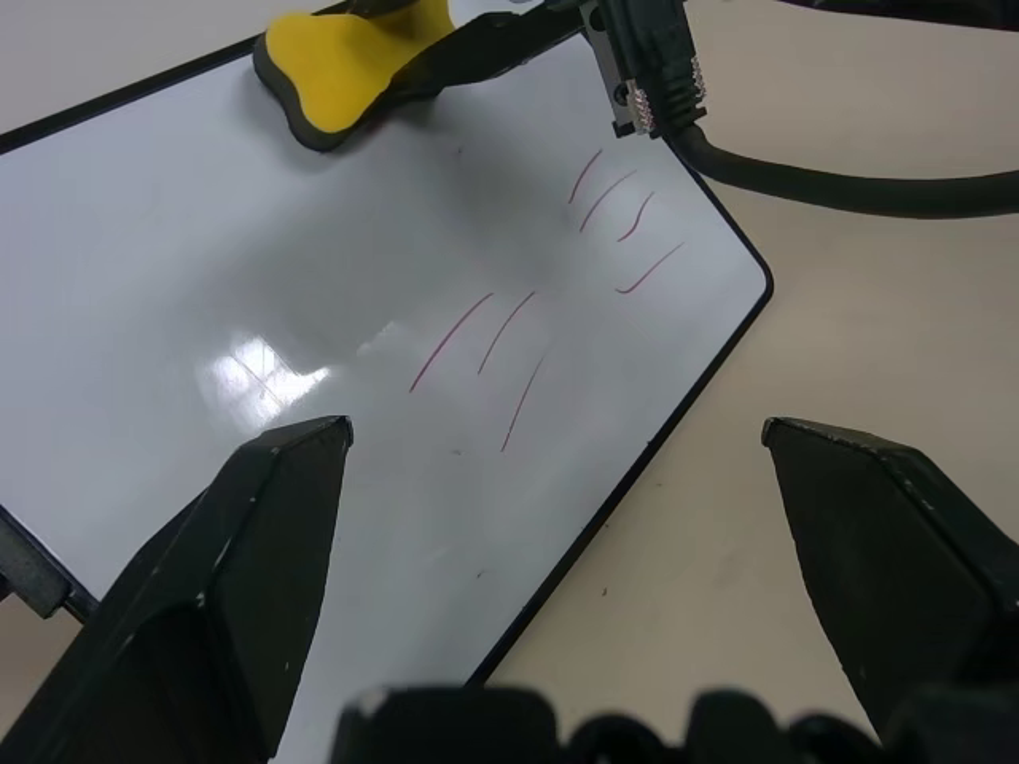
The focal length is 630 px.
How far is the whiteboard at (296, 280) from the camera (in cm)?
20.7
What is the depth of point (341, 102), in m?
0.20
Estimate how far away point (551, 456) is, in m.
0.24
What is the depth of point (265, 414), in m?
0.19
